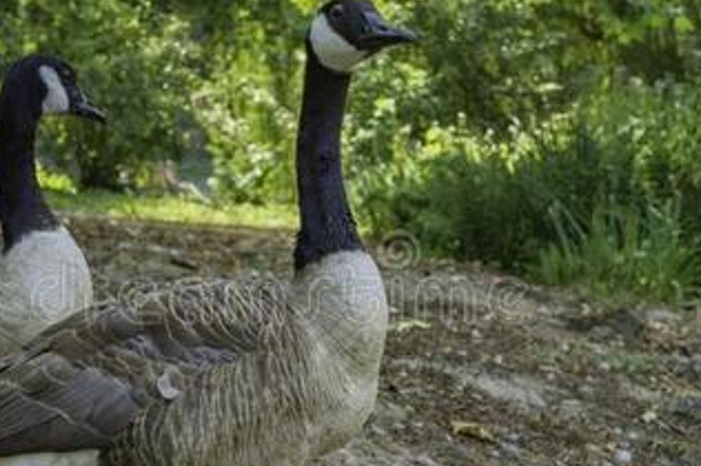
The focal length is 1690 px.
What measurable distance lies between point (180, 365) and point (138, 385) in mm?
106

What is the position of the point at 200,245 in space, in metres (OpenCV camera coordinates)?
(-1.03, 0.08, 11.54)

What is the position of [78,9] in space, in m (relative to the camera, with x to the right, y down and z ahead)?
(-3.16, -2.60, 19.59)

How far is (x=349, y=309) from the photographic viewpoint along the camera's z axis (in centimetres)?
395

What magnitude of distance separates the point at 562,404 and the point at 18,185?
11.7 feet

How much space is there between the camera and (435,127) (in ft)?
58.7

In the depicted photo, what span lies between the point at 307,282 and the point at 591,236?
8.38m

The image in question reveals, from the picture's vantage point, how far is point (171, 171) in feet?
82.2

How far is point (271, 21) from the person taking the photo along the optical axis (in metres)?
13.3

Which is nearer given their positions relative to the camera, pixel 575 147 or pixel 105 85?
pixel 575 147

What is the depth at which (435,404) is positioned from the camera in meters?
7.25

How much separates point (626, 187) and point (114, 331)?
9.48m

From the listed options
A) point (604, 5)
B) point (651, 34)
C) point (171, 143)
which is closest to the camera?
point (604, 5)

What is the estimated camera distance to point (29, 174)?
200 inches

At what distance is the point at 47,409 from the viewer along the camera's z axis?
3.78 m

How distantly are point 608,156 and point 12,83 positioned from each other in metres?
8.48

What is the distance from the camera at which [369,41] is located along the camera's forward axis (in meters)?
4.13

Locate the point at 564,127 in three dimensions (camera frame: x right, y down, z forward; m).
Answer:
(1.80, -0.89, 14.28)

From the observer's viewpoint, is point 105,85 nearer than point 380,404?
No

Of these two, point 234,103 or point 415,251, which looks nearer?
point 415,251

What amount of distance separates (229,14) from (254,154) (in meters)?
7.33

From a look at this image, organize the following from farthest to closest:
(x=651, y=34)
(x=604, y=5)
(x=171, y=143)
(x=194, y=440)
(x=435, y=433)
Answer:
(x=171, y=143), (x=651, y=34), (x=604, y=5), (x=435, y=433), (x=194, y=440)

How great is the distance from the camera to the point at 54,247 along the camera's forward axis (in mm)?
4867
